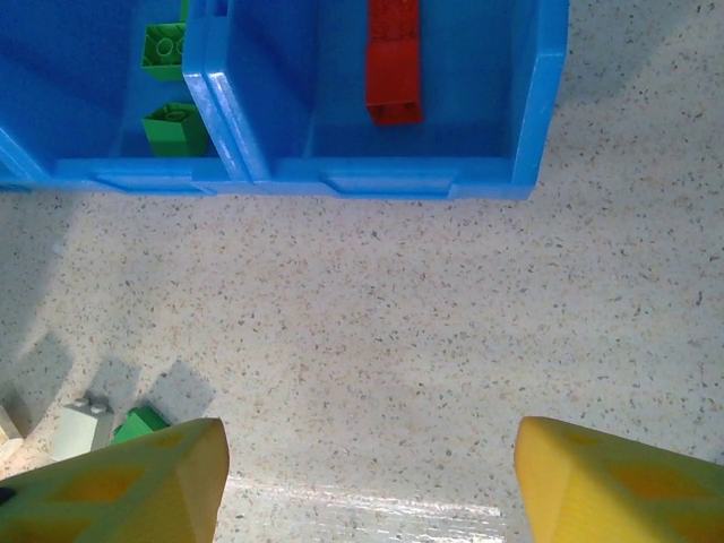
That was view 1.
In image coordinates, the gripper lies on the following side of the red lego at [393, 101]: left.
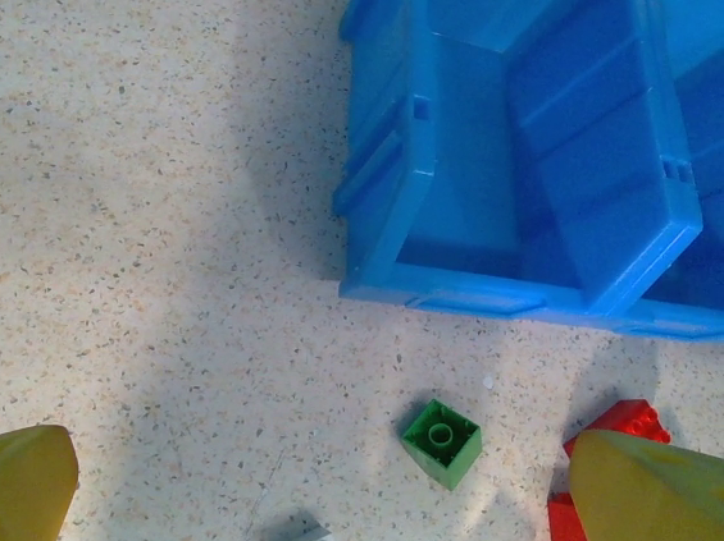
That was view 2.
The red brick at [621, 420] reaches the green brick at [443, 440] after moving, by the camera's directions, 4.9 in left, 0.0 in down and 1.4 in back.
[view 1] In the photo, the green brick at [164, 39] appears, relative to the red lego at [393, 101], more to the left.
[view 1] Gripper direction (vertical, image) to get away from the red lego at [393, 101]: down.
